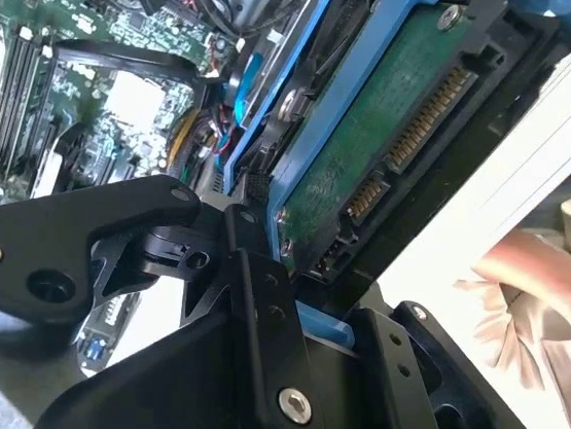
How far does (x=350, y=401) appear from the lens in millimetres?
82

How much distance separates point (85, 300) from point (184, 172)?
33.6 centimetres

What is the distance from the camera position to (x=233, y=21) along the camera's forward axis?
1.195 ft

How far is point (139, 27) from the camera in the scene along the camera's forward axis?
35.3 centimetres

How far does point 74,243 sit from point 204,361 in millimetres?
32

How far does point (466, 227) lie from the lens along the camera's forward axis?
49.8cm

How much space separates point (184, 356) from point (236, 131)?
0.863 ft

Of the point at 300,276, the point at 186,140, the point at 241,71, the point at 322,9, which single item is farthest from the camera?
the point at 186,140

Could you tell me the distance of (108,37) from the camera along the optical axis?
35.6 centimetres

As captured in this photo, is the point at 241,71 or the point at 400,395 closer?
the point at 400,395

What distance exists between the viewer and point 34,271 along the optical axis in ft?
0.21

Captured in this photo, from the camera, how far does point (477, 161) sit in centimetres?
8.9

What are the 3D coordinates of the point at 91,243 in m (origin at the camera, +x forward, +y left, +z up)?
(0.076, 0.037, -0.006)

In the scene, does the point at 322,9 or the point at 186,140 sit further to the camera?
the point at 186,140

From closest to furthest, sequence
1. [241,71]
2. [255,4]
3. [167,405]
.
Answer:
[167,405] < [241,71] < [255,4]

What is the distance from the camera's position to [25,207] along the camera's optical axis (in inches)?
2.94

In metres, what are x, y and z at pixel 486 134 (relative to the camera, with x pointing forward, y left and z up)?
(0.086, -0.042, 0.017)

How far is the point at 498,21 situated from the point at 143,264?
3.66 inches

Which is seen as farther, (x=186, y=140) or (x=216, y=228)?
(x=186, y=140)

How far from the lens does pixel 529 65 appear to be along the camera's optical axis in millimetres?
80

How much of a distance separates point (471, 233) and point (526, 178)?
0.09 m

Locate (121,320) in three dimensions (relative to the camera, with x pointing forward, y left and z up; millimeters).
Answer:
(411, 170, -110)

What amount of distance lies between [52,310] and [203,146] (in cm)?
35.3
